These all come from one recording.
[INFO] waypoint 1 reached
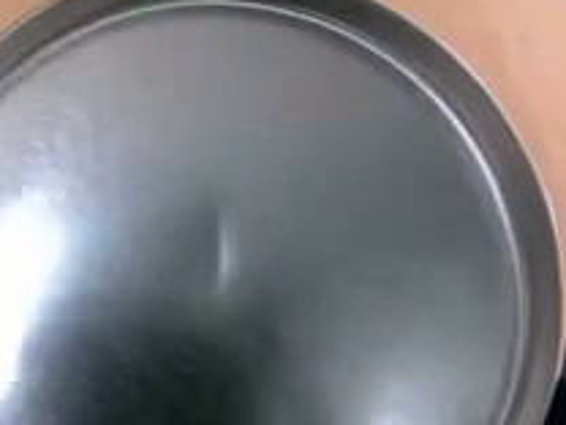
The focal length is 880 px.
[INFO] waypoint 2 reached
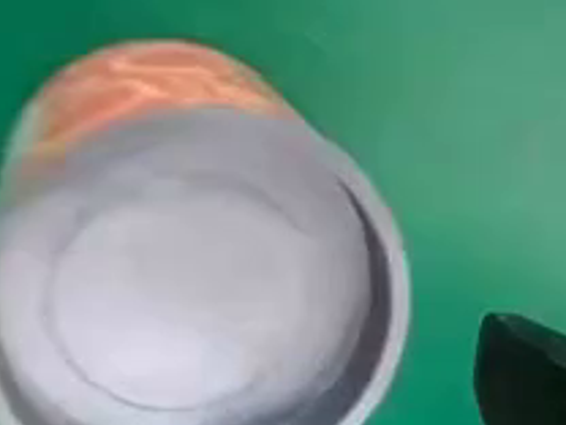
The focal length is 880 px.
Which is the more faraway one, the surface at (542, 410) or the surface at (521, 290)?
Seen from the camera, of the surface at (542, 410) and the surface at (521, 290) the further one is the surface at (521, 290).
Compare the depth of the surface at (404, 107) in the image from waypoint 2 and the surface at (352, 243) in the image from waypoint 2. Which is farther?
Depth comparison of the surface at (404, 107) in the image from waypoint 2 and the surface at (352, 243) in the image from waypoint 2: the farther is the surface at (404, 107) in the image from waypoint 2.
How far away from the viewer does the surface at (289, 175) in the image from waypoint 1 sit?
The surface at (289, 175) in the image from waypoint 1 has a depth from the camera of 0.083 metres.
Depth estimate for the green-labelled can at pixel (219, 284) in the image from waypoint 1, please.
The distance between the lens and the green-labelled can at pixel (219, 284) in the image from waypoint 1 is 0.079 metres.
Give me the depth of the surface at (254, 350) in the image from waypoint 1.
The surface at (254, 350) in the image from waypoint 1 lies at roughly 0.078 metres from the camera.
